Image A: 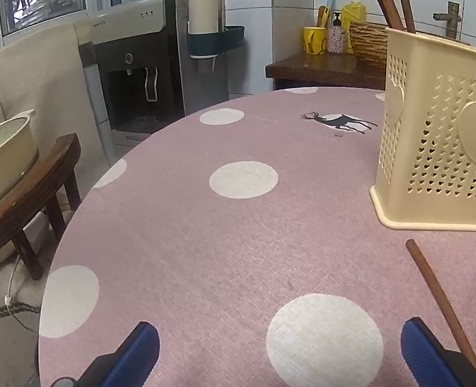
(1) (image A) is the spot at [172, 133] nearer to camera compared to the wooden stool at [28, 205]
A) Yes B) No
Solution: B)
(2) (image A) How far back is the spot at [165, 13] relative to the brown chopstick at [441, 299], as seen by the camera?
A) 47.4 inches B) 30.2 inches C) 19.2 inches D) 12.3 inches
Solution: C)
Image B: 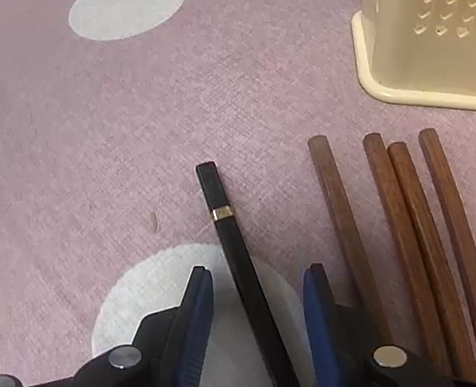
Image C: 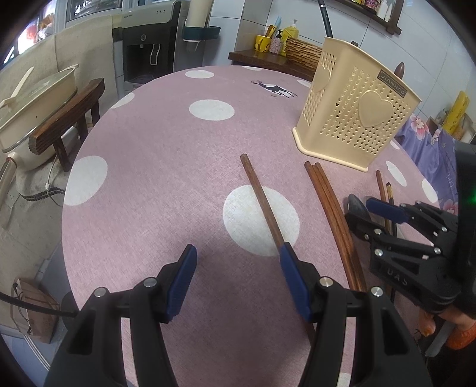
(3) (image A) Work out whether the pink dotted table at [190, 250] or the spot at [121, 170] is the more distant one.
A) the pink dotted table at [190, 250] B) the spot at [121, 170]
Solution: B)
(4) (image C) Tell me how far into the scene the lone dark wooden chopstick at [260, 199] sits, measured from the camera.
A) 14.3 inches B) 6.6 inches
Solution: B)
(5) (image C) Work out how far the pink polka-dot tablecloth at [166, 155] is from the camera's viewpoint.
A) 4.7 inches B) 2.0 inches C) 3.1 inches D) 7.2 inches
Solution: D)
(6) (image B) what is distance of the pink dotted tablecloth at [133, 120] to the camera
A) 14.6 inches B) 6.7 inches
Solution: B)
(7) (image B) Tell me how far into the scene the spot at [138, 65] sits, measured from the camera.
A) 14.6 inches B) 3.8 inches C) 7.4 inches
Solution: C)
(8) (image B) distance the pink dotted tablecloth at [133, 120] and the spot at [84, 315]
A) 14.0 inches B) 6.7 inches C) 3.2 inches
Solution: C)
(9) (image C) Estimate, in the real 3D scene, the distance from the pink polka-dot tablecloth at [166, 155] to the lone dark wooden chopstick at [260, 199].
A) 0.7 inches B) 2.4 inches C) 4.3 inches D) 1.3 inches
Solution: C)
